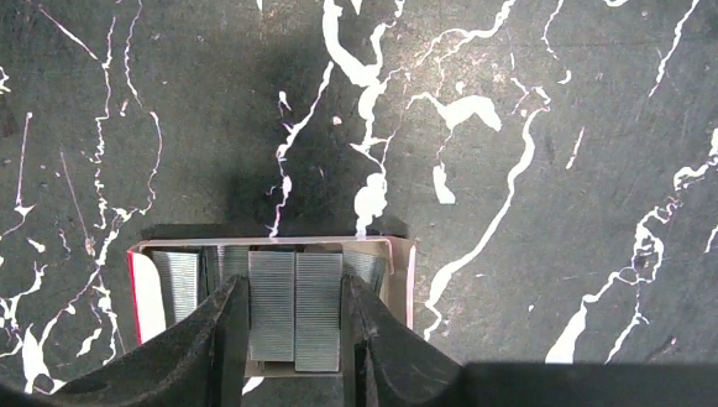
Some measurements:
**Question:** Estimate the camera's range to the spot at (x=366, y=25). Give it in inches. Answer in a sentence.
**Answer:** The camera sees the spot at (x=366, y=25) at a depth of 5.3 inches.

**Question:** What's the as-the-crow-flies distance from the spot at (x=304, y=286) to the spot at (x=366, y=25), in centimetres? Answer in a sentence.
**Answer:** The distance of the spot at (x=304, y=286) from the spot at (x=366, y=25) is about 6.9 centimetres.

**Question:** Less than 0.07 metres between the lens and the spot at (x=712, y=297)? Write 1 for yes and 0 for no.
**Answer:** 0

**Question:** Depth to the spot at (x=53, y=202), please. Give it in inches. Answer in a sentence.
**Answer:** The estimated depth of the spot at (x=53, y=202) from the camera is 5.6 inches.

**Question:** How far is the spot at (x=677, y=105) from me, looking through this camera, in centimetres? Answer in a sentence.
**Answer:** From the viewpoint of this photo, the spot at (x=677, y=105) is 14.6 centimetres away.

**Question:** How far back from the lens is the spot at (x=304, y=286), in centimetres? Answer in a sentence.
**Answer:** The range from the camera to the spot at (x=304, y=286) is 14.4 centimetres.

